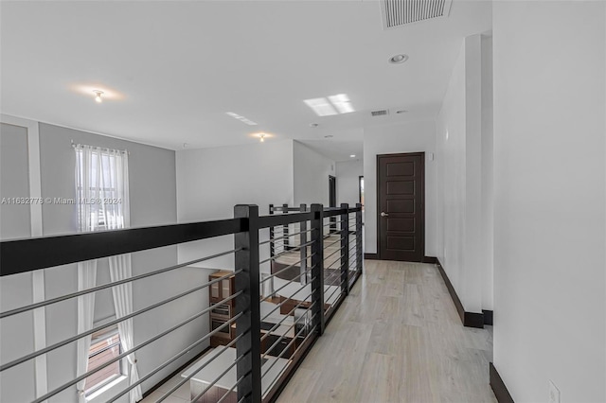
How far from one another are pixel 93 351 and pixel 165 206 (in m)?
3.21

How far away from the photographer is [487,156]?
7.66ft

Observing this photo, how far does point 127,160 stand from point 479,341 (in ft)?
21.3

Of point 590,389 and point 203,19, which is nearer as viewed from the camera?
point 590,389

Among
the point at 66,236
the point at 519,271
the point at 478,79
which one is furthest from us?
the point at 478,79

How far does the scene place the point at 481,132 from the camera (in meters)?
2.33

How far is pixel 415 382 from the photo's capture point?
1560mm

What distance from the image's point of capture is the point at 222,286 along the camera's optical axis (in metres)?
7.39

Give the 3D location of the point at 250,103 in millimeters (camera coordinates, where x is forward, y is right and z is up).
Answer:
(3904, -746, 1392)

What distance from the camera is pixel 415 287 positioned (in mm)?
3287

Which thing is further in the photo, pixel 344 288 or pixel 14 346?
pixel 14 346

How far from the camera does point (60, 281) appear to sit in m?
4.28

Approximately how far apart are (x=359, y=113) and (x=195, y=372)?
4172 millimetres

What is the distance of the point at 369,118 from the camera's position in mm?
4664

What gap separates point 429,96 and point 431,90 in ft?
0.75

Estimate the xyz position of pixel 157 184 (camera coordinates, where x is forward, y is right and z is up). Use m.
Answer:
(6.62, -3.50, 0.40)

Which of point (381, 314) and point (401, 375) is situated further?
point (381, 314)

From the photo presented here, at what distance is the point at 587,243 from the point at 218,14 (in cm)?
241

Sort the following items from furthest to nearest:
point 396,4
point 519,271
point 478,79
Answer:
point 478,79
point 396,4
point 519,271

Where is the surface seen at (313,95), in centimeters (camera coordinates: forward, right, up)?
(362, 14, 140)

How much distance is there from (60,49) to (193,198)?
16.1 ft

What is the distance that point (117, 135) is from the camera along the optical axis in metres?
5.45

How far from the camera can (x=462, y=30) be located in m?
2.24
